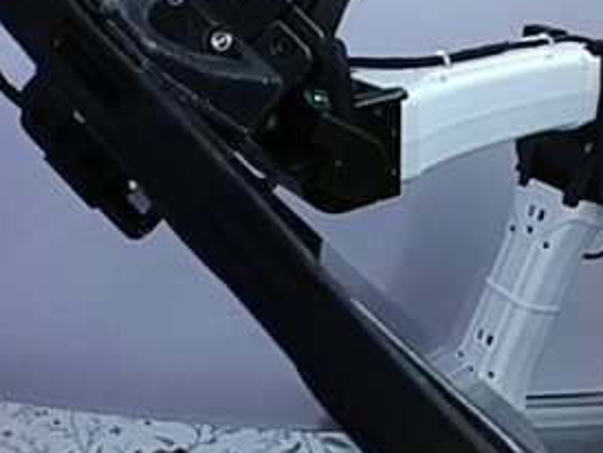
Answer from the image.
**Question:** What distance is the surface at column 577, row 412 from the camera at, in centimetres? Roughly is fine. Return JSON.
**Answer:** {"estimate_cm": 82}

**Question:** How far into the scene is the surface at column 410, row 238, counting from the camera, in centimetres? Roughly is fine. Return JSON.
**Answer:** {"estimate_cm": 77}

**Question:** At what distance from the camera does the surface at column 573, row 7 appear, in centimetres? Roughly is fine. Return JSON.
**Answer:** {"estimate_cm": 67}

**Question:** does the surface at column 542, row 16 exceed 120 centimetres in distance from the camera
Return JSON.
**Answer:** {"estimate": false}

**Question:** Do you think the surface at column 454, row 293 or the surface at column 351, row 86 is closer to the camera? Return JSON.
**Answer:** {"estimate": "surface at column 351, row 86"}

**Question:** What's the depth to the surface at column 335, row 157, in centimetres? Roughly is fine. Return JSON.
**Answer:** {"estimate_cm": 36}

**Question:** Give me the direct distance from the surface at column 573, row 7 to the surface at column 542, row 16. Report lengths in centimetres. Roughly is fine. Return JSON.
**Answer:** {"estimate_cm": 3}

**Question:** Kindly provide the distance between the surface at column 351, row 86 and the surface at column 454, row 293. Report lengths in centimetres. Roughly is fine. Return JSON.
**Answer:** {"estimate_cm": 47}

